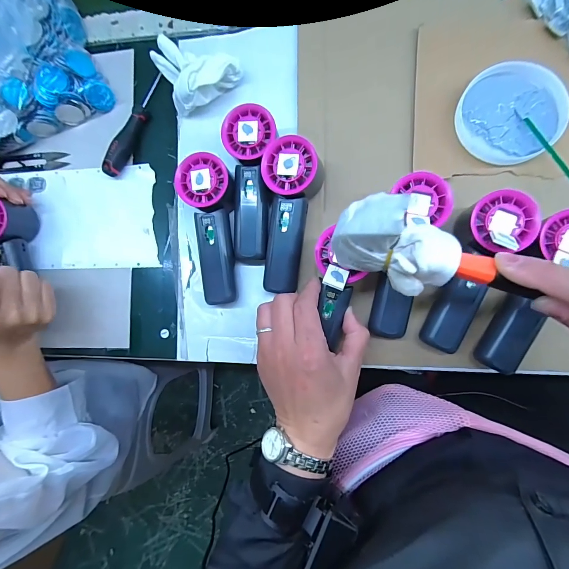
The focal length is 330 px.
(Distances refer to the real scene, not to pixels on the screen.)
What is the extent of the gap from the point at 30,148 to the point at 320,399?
1.555 feet

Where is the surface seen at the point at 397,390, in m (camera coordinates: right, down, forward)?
(0.131, 0.123, 0.378)

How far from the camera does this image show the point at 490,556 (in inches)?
6.50

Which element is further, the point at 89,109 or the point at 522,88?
the point at 89,109

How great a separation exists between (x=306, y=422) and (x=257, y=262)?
18.5 cm

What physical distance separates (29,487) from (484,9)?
69.6cm

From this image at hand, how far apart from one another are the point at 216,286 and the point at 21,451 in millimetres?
277

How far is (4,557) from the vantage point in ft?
1.291

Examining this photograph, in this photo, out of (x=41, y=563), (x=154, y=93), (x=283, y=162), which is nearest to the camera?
(x=283, y=162)

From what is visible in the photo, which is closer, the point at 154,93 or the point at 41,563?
the point at 154,93

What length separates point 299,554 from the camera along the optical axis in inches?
11.53

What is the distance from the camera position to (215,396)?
3.610 feet

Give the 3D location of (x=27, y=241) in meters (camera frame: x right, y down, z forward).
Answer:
(-0.320, -0.054, 0.405)

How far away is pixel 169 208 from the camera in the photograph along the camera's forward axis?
0.396 metres

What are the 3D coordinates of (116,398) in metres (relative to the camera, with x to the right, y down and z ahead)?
(-0.304, 0.205, 0.588)

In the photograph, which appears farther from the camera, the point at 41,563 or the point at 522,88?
the point at 41,563

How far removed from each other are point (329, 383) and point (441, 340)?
0.124m

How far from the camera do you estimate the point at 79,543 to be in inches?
44.50

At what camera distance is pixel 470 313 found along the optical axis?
12.02 inches

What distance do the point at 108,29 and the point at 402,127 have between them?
40.0 cm

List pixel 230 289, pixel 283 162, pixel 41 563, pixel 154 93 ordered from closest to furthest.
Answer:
pixel 283 162 < pixel 230 289 < pixel 154 93 < pixel 41 563

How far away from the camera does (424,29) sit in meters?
0.357

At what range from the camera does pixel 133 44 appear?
0.420m
